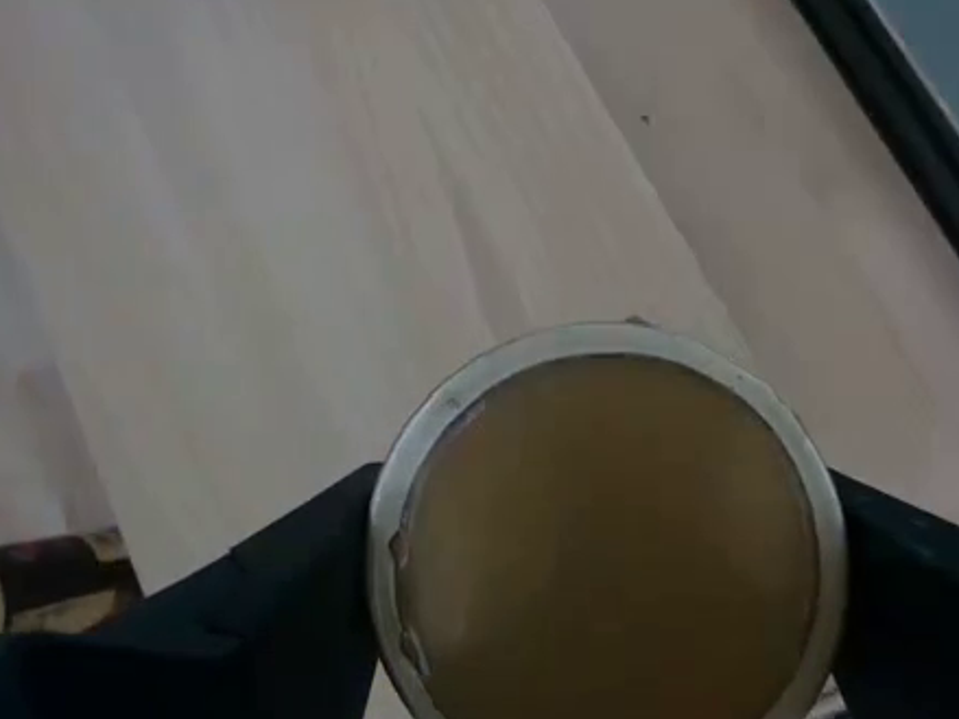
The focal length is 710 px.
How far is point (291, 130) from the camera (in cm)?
22.9
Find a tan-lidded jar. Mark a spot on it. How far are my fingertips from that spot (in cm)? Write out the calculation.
Where the fingertips would meet: pixel (594, 493), depth ≈ 10.9 cm
Tan-lidded jar: pixel (608, 549), depth ≈ 8.3 cm
Forward = object depth - fingertip depth = 8.3 - 10.9 = -2.6 cm
Right of the fingertips ≈ -0.1 cm
Down from the fingertips ≈ 0.2 cm
Straight-line distance = sqrt(forward^2 + right^2 + down^2) = sqrt((-2.6)^2 + (-0.1)^2 + 0.2^2) = 2.6 cm
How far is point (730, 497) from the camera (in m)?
0.083
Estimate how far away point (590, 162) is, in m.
0.212
